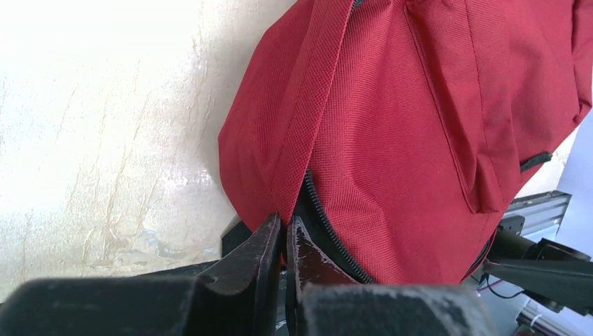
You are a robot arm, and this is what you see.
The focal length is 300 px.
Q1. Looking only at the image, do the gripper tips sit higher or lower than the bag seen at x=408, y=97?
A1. Lower

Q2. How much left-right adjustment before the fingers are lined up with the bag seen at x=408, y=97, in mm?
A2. 93 mm to the right

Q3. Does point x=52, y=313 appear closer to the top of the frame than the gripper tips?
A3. No

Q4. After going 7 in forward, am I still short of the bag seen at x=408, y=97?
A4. No

